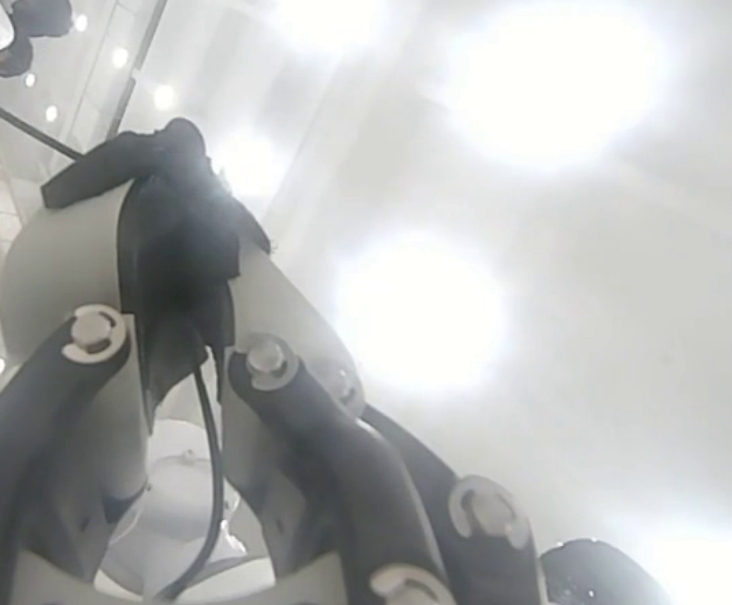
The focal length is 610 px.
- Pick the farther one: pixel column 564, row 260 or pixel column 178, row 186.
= pixel column 564, row 260
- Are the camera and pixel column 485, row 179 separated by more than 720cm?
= no
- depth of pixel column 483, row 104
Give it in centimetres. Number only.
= 471
